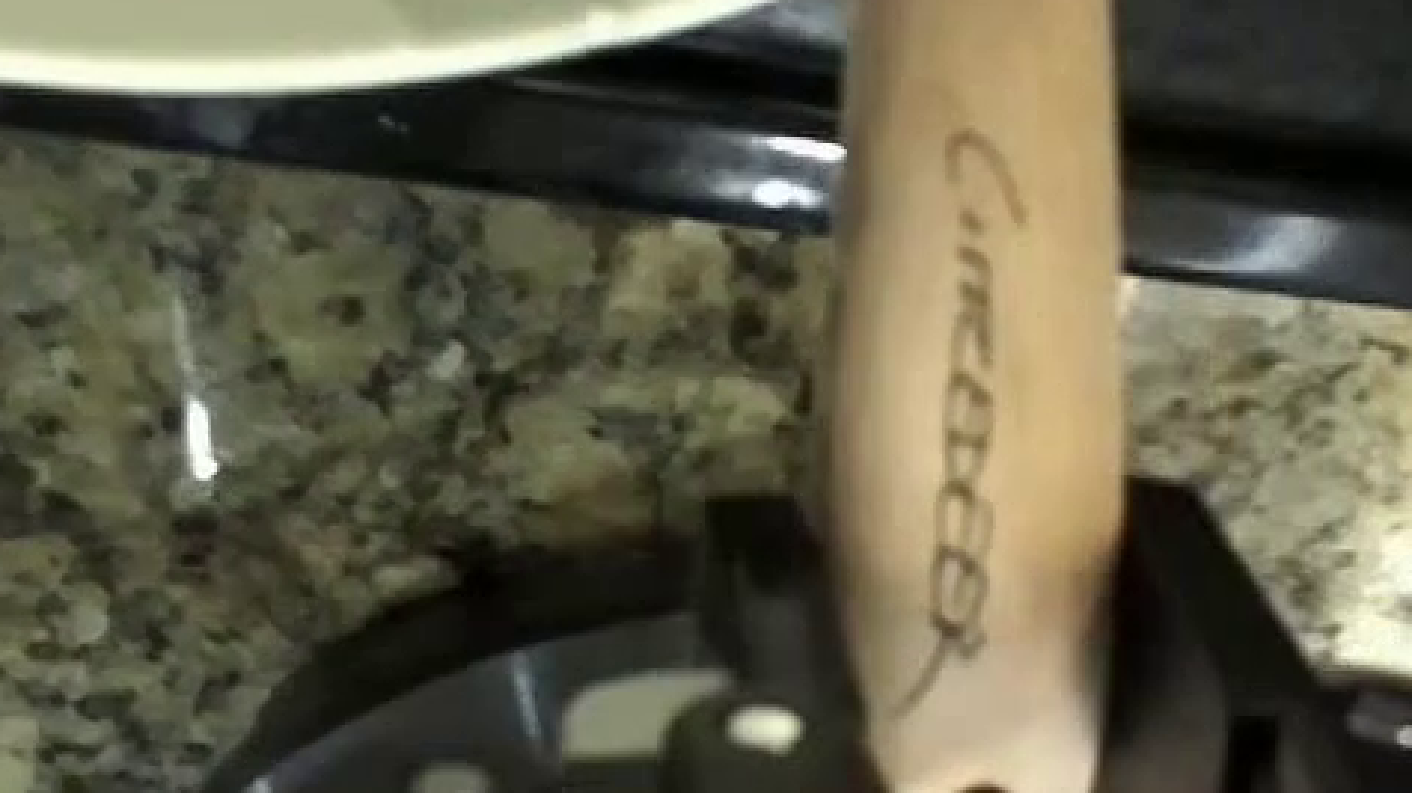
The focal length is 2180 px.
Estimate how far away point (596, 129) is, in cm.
27.2
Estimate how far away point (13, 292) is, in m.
0.344
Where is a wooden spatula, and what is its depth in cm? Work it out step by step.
Position in the image: (979, 420)
Opposite edges: (848, 157), (1116, 157)
Span in pixels = 1116 - 848 = 268 px
Real span ≈ 2.0 cm
Depth = focal length × real span / span in pixels = 2180 × 2.0 / 268 = 16.3 cm
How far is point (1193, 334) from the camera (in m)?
0.383
